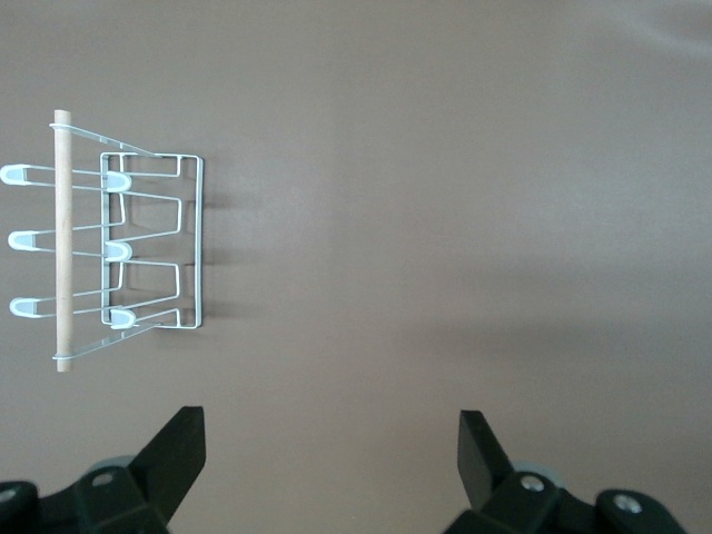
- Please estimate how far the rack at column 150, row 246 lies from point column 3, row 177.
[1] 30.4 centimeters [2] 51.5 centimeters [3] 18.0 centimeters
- 3
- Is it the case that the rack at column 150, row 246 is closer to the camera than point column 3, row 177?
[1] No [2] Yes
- 1
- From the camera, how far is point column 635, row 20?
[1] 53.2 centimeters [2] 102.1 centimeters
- 1
